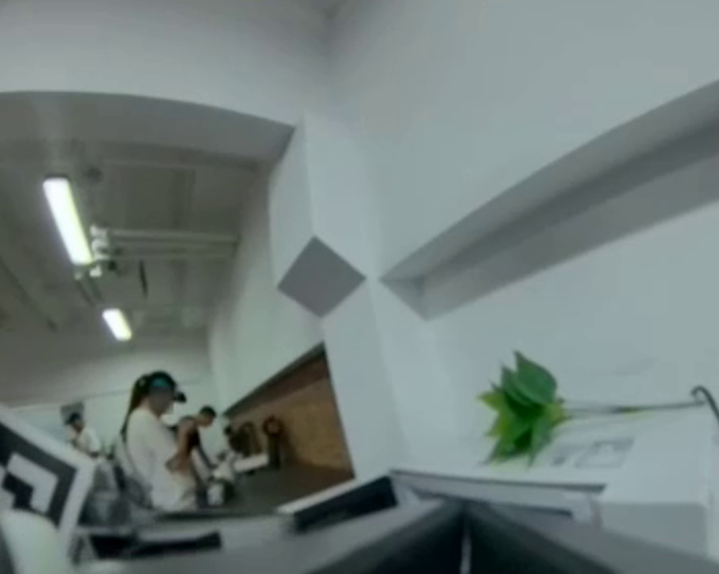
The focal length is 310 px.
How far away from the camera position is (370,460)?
37.88 inches

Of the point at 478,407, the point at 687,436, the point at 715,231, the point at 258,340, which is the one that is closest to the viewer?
the point at 687,436

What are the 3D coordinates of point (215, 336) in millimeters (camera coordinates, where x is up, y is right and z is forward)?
(-675, -2232, 4814)

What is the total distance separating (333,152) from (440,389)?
35.28 inches

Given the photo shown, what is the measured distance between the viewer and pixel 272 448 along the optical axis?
255.2cm

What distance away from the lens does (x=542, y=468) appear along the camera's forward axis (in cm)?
23.2

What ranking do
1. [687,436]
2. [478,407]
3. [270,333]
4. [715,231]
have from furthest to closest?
[270,333], [478,407], [715,231], [687,436]

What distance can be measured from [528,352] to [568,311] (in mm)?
152

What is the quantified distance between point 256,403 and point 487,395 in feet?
11.058

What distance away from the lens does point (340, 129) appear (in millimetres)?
1191

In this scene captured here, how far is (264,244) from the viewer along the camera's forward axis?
2.371 m

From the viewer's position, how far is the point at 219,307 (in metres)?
4.309

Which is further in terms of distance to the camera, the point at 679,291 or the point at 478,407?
the point at 478,407

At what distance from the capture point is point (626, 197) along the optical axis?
1.637 ft

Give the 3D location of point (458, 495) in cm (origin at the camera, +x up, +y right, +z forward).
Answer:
(-25.4, 10.8, 30.7)

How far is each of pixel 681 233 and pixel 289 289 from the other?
3.981ft

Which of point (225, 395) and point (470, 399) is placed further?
point (225, 395)

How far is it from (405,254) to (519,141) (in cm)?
41.5

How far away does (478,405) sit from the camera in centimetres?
80.0

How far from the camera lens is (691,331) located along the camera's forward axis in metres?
0.357

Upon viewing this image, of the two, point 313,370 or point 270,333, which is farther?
point 270,333

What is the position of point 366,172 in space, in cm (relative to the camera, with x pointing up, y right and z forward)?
(39.1, 1.3, 108.2)

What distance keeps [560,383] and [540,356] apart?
85 millimetres
